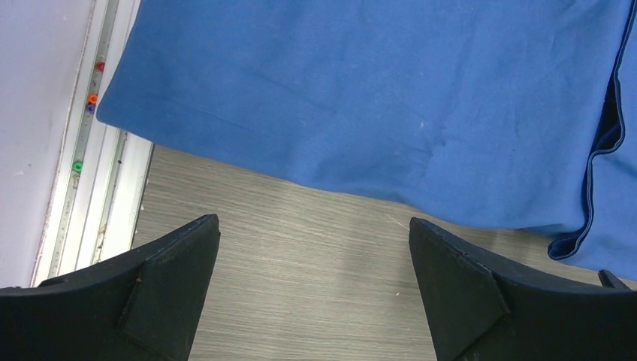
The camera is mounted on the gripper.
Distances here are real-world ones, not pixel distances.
spatial distance the spot at pixel column 357, row 65 to the spot at pixel column 151, row 260 = 10.7 in
spatial distance the spot at pixel column 50, row 30 to the spot at pixel column 210, row 319 = 10.8 in
spatial distance the spot at pixel column 101, row 44 to the spot at pixel column 129, row 180 = 4.8 in
depth of the spot at pixel column 357, row 65 = 12.2 in
depth of the spot at pixel column 210, row 319 = 12.0 in
farther object (the spot at pixel column 151, row 260 | the spot at pixel column 129, row 180) = The spot at pixel column 129, row 180
lens-to-spot at pixel column 101, row 44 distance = 11.1 in
measured depth of the spot at pixel column 50, row 30 = 9.9 in
